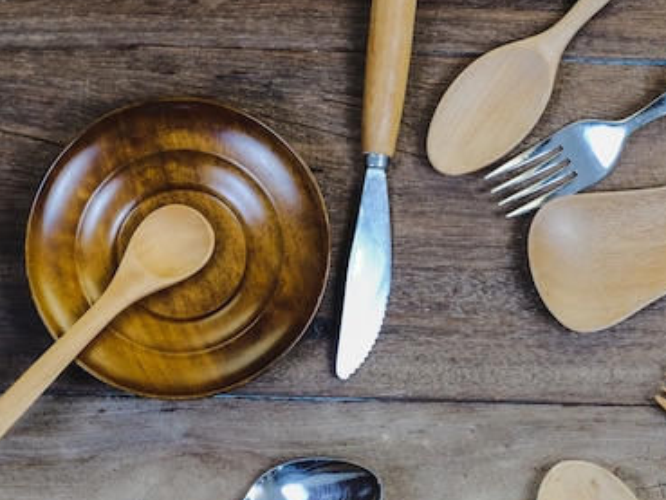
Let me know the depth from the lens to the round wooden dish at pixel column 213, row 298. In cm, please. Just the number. 78.2
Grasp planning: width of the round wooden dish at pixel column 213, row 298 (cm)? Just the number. 12.8
